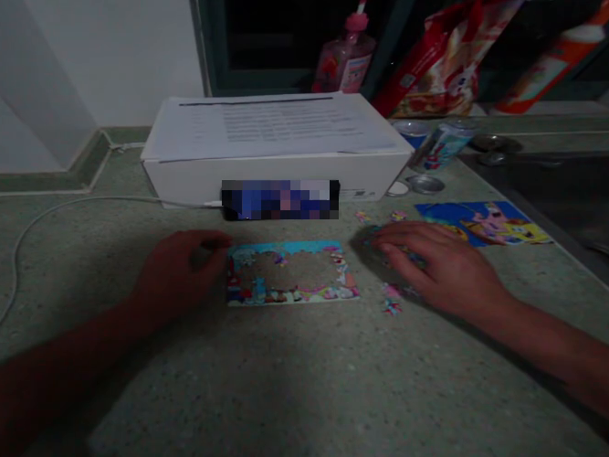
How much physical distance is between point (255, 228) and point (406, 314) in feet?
0.73

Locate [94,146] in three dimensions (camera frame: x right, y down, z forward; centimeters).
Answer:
(-37.5, -19.2, 42.8)

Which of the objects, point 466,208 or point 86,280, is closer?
point 86,280

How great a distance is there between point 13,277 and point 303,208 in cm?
38.8

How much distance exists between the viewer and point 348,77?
1.605 ft

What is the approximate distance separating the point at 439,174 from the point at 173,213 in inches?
18.38

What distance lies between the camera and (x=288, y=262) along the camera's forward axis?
0.38 m

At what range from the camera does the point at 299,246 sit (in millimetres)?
396

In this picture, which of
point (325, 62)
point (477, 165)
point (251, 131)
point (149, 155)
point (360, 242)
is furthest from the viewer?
point (477, 165)

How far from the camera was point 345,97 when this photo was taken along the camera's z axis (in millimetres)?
471

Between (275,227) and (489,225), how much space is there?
31.1 centimetres

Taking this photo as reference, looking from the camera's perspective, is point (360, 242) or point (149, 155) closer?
point (149, 155)

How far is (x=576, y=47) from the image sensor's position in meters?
0.53

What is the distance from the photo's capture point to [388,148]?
373 millimetres

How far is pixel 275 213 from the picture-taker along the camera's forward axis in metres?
0.39

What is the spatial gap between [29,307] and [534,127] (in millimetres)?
976

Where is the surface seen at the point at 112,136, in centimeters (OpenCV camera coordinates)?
(-38.1, -24.0, 48.2)

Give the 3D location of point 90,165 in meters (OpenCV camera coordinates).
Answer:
(-0.371, -0.143, 0.419)

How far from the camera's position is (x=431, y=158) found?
0.52m

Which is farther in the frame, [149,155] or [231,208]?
[231,208]

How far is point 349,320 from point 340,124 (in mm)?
335

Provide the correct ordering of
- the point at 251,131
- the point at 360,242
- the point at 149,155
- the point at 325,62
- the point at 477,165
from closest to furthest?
1. the point at 149,155
2. the point at 251,131
3. the point at 360,242
4. the point at 325,62
5. the point at 477,165

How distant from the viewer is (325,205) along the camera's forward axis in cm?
39.4
